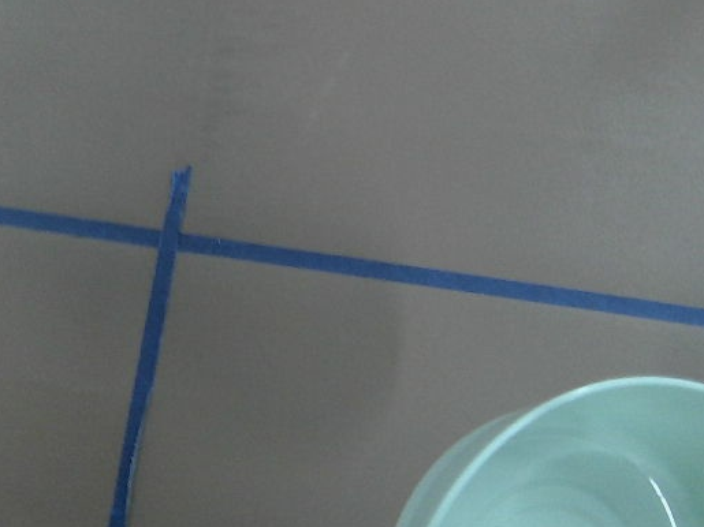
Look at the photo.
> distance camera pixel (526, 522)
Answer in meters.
0.210 m
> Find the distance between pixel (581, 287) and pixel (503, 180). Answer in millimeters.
74 mm
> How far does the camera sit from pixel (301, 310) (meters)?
0.344 m
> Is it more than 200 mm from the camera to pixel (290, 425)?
Yes
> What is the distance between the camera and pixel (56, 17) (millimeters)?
372 mm
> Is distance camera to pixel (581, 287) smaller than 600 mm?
Yes
